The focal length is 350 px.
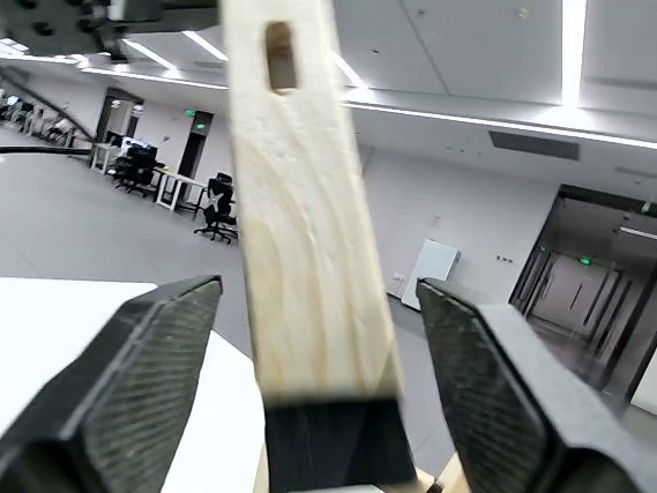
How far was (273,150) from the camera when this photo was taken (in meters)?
0.101

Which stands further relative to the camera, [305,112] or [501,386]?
[305,112]

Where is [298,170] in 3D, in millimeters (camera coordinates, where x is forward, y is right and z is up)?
(101, -9, 22)

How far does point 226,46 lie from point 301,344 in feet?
0.294

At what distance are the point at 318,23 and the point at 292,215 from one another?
0.059m

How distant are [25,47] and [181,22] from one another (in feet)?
0.269

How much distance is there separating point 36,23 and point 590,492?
0.257 meters

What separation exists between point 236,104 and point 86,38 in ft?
0.443

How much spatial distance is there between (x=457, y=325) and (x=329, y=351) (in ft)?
0.110

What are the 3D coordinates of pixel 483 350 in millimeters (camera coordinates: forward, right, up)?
(67, 30, -20)

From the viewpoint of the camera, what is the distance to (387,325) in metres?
0.096

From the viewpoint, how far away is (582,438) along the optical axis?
0.053 m

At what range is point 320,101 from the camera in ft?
0.341

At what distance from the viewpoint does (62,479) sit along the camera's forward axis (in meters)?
0.053

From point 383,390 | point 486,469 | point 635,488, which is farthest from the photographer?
point 383,390

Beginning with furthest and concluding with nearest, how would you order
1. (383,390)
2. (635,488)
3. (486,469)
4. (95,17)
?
(95,17) → (383,390) → (486,469) → (635,488)

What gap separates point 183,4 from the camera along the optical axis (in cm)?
16.1

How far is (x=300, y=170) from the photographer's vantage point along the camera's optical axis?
3.97 inches

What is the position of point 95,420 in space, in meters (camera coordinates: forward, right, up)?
(0.055, -0.037, -0.028)

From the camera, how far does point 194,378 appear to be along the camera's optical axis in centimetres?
9.1

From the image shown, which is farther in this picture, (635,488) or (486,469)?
(486,469)

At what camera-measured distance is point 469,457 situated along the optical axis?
0.241 ft

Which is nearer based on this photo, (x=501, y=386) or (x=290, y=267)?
(x=501, y=386)
